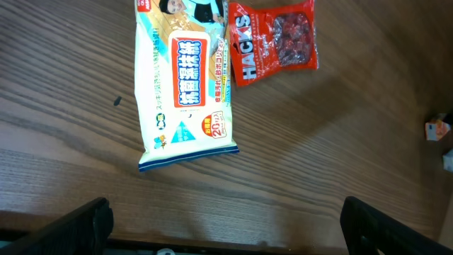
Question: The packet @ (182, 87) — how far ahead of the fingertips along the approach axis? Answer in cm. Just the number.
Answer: 20.3

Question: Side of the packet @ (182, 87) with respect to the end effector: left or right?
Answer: left

